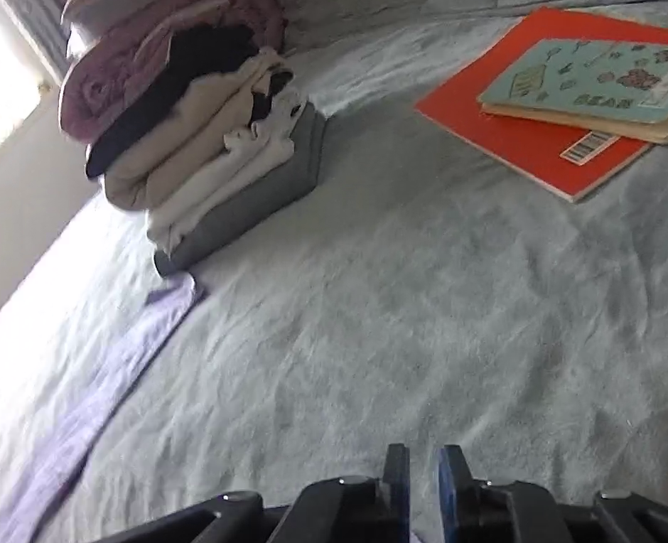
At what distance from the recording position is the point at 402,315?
270mm

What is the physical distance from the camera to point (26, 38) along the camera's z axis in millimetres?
2012

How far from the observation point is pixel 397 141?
1.380ft

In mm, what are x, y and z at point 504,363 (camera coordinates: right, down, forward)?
(69, 37, 205)

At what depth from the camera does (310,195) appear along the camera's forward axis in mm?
464

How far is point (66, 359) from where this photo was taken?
2.077 ft

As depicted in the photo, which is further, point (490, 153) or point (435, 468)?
point (490, 153)

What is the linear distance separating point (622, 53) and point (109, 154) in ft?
1.48

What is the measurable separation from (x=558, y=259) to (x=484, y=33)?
342 mm

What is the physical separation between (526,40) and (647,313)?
30.7 cm

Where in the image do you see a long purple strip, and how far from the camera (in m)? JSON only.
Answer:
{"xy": [77, 426], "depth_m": 0.457}

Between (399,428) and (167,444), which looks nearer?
(399,428)

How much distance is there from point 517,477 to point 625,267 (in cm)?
10.0

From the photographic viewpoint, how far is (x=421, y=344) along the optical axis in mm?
245

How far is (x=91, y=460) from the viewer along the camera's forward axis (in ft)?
1.28

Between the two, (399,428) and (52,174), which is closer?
(399,428)

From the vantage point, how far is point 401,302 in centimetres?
27.7

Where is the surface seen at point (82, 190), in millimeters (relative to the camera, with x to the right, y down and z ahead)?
(-1276, -427, 2444)

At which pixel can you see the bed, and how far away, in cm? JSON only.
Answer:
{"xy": [482, 320], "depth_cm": 23.1}
